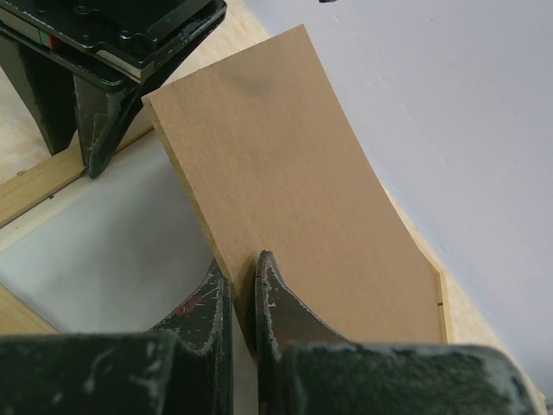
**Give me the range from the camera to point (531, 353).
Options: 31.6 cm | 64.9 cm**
64.9 cm

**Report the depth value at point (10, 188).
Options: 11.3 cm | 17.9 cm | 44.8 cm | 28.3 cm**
17.9 cm

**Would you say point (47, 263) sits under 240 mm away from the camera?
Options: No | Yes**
Yes

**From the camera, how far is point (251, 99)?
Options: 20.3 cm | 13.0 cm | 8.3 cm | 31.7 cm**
20.3 cm

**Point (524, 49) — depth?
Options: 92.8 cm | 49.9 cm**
49.9 cm

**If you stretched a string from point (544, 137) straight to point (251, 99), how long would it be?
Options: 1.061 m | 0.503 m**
0.503 m

